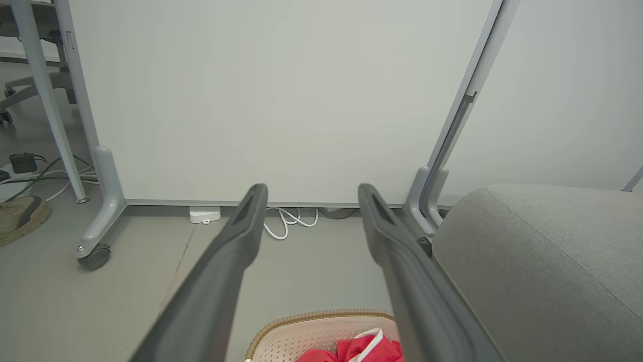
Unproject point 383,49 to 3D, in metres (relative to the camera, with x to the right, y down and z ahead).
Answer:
(0.154, -0.316, 0.612)

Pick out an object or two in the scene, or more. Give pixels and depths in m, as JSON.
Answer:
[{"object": "grey seat", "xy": [542, 262], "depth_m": 0.395}]

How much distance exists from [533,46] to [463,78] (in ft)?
0.715

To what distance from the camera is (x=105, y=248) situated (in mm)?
582

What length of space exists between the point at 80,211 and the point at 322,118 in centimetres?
79.3

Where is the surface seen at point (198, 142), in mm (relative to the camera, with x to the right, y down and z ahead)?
(-330, -85, 646)

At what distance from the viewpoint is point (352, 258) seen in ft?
2.442

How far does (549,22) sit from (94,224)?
4.344 ft

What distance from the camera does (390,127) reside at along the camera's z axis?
0.731 m

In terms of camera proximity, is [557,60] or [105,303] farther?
[557,60]

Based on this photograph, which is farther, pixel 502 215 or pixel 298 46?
pixel 298 46

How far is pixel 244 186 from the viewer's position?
0.740 metres

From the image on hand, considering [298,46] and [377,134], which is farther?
[377,134]

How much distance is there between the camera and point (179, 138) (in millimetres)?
630

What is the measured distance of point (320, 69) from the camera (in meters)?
0.609

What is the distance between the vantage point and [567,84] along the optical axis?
0.750 m

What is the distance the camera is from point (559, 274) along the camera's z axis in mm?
369

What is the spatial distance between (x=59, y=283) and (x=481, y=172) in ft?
4.189
